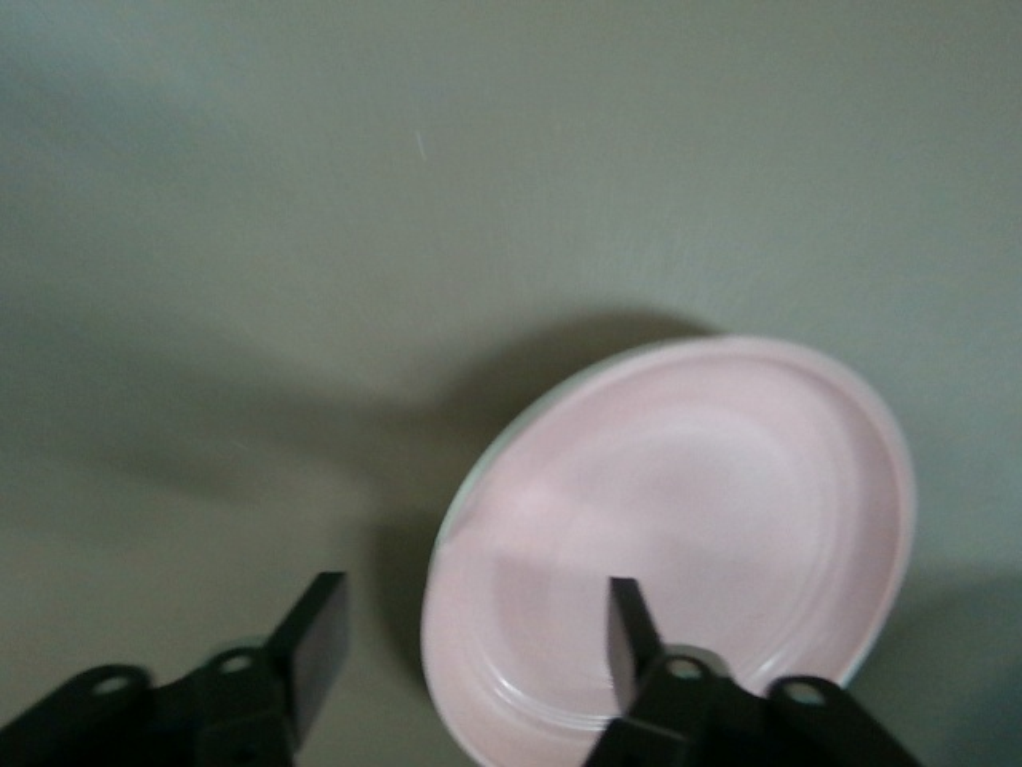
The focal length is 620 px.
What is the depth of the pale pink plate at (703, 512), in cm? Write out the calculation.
Physical size ≈ 19.0 cm
Edges: (422, 614), (910, 463)
Size in pixels = √((910 - 422)² + (614 - 463)²) = 511 px
Distance from the camera = focal length × physical size / size in pixels = 620 × 19.0 / 511 = 23.1 cm
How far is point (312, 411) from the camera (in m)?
0.217
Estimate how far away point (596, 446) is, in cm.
22.2
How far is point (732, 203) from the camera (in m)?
0.228
